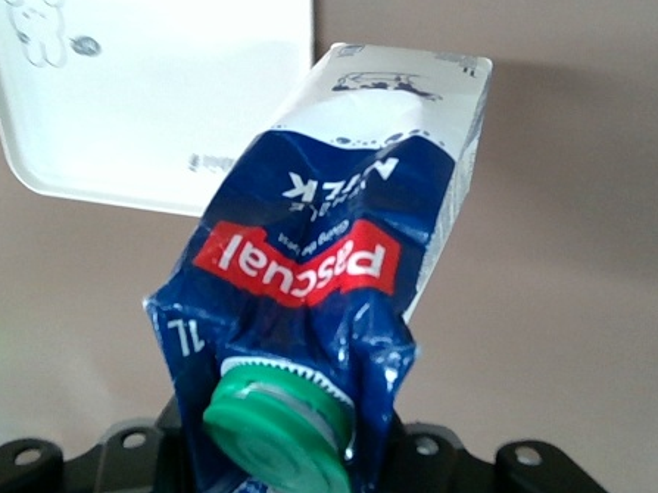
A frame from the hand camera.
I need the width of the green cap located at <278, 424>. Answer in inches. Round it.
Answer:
1
